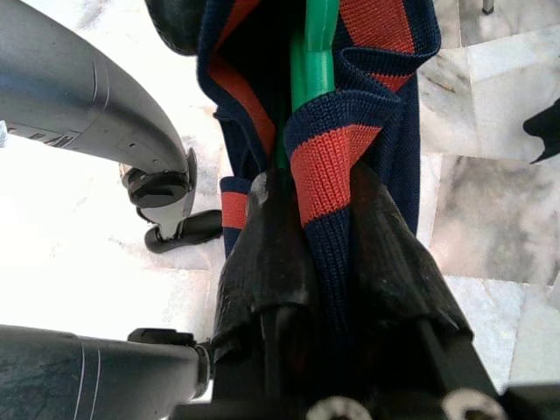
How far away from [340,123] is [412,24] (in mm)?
37

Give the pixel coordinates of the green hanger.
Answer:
(311,61)

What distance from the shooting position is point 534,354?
74.5 centimetres

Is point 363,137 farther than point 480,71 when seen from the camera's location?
No

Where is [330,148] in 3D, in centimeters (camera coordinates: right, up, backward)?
(0.9, 1.0, -6.2)

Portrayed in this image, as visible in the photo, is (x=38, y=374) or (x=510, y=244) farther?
(x=510, y=244)

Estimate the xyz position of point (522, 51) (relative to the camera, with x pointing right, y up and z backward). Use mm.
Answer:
(666, 426, -969)

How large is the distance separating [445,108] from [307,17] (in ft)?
3.182

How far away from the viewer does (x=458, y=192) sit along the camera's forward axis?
84.8 centimetres

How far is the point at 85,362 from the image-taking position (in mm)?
241

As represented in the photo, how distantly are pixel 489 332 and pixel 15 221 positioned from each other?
3.596 feet

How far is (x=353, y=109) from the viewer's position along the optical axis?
2.55 inches

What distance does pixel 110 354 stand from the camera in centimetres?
26.5

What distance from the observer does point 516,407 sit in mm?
54

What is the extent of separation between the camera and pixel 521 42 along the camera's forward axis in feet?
3.207

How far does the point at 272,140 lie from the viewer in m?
0.088

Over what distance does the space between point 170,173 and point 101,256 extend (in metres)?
0.439

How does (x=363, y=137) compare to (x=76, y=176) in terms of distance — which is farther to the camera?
(x=76, y=176)
